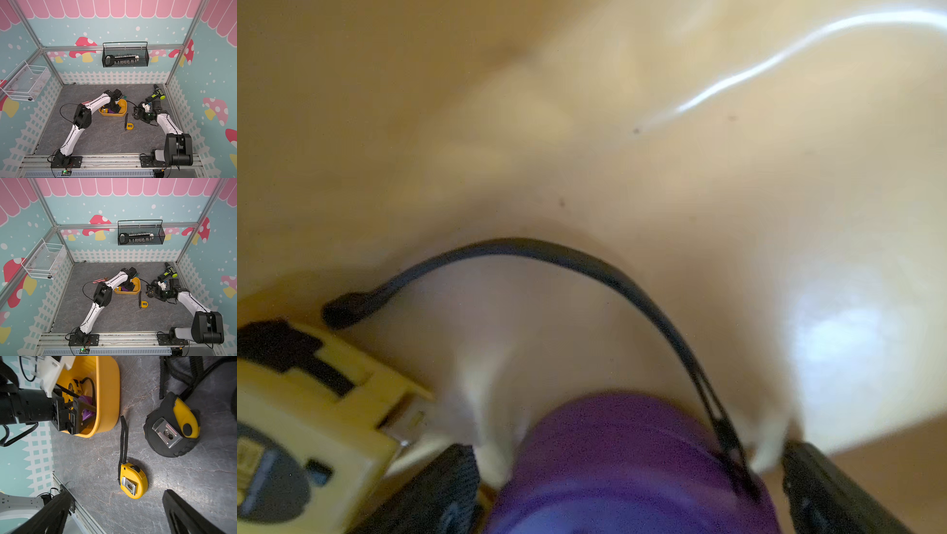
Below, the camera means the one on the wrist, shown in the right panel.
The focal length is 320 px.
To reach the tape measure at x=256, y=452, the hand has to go left.
